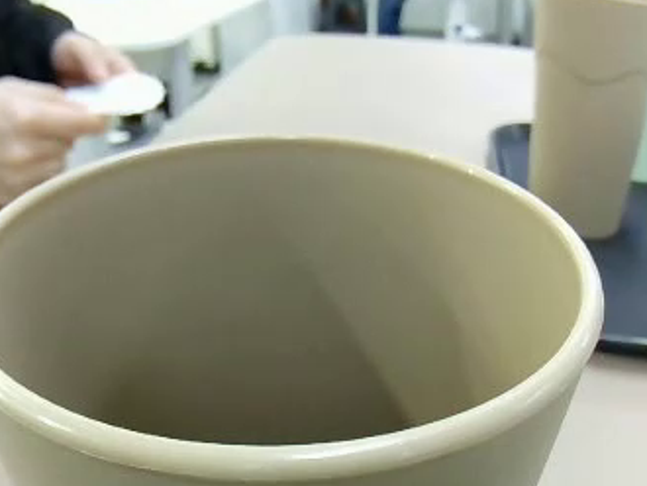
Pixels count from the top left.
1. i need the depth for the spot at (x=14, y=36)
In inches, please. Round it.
23 inches
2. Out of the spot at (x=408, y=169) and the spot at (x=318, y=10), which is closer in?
The spot at (x=408, y=169)
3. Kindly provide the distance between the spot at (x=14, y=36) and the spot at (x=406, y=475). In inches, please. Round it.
25 inches
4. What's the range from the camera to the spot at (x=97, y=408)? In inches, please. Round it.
4 inches
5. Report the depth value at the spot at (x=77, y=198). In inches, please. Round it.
4 inches
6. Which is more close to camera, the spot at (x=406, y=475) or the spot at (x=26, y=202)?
The spot at (x=406, y=475)
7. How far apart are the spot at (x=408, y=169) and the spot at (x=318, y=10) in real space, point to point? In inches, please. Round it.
195 inches
